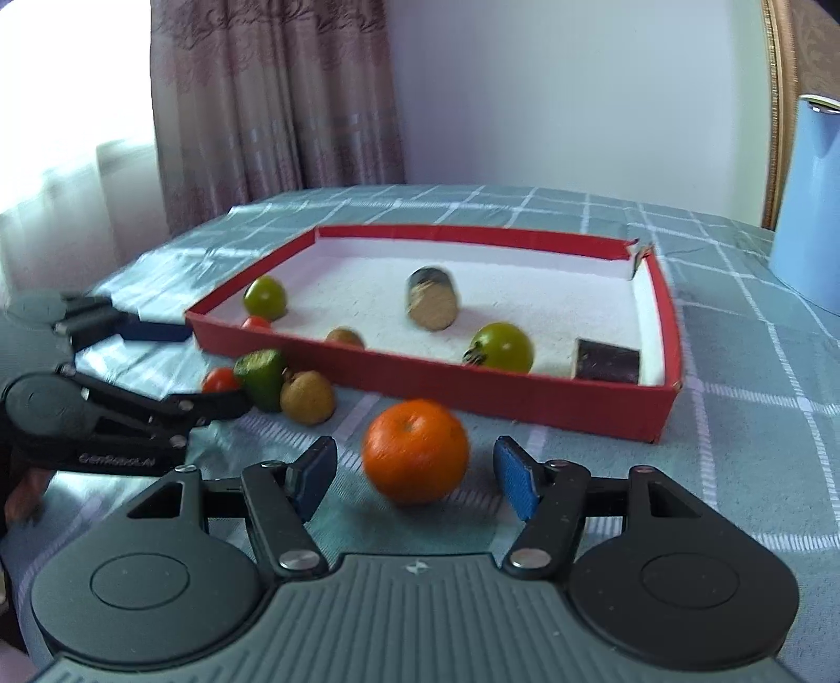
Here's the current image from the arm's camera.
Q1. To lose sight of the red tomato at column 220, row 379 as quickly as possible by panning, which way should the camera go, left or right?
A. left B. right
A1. B.

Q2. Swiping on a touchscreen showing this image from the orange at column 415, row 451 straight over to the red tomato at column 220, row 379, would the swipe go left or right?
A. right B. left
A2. B.

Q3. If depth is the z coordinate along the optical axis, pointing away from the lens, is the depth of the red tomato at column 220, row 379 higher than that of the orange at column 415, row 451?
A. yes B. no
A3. A.

